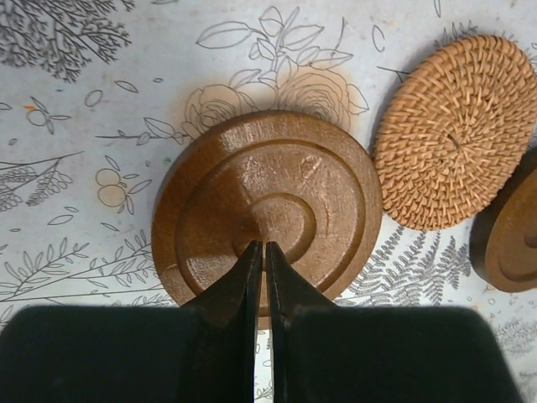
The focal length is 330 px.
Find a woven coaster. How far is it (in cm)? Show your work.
Pixel: (454, 136)
Endpoints: (399, 221), (509, 42)
Size in pixels = √((509 - 399)² + (221 - 42)²) = 210 px
Physical size ≈ 9.7 cm
Depth = focal length × physical size / size in pixels = 330 × 9.7 / 210 = 15.2 cm
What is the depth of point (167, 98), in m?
0.122
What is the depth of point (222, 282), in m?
0.095
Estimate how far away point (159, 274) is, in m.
0.138
